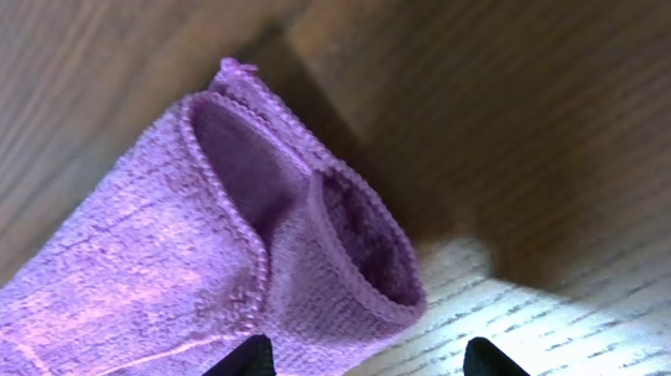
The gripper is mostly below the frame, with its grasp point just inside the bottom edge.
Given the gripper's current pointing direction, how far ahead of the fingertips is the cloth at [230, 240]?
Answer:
about 2.9 centimetres
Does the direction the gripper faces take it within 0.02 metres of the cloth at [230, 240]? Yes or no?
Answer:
no
